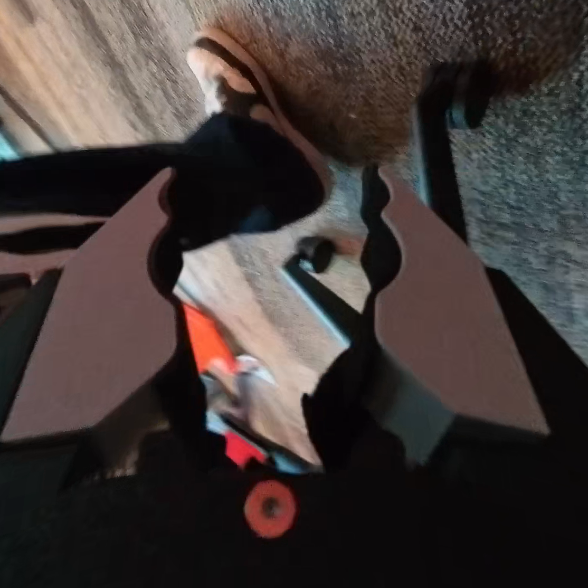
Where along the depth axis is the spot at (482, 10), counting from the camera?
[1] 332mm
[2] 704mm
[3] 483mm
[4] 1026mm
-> 1
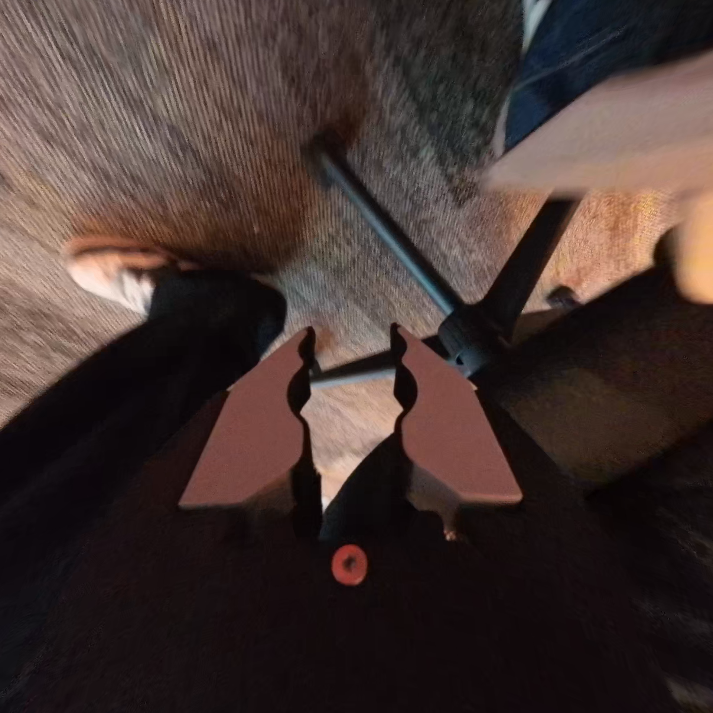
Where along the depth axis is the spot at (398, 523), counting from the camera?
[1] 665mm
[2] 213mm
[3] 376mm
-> 2
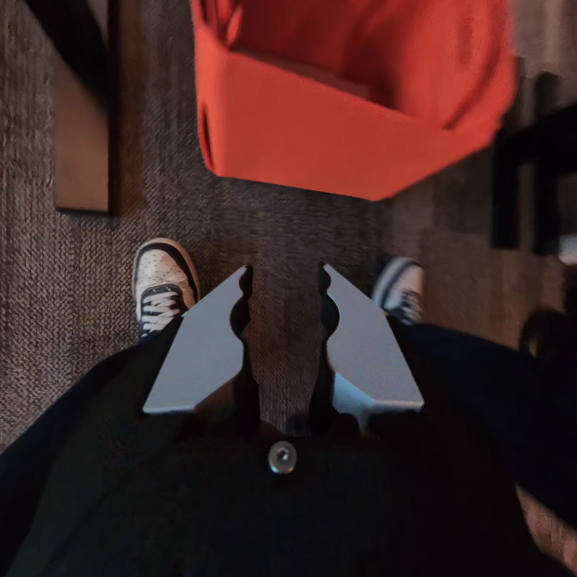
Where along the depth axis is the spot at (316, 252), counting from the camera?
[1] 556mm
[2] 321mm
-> 1
